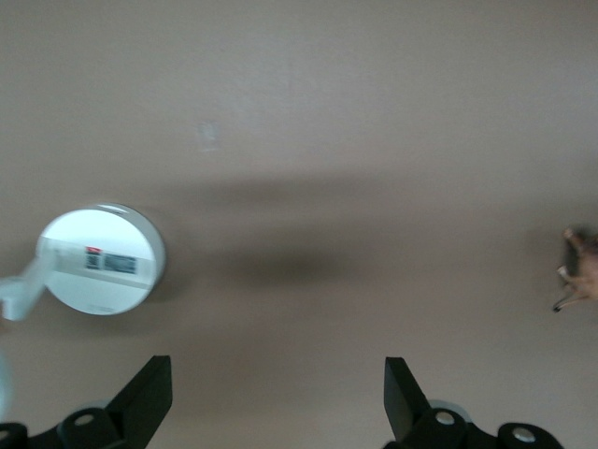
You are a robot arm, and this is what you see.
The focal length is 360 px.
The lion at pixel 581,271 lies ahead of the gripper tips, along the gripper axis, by 27.2 cm.
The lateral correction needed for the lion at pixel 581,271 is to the right.
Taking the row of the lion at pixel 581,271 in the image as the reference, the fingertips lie below it.
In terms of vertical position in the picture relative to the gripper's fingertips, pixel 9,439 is further down.
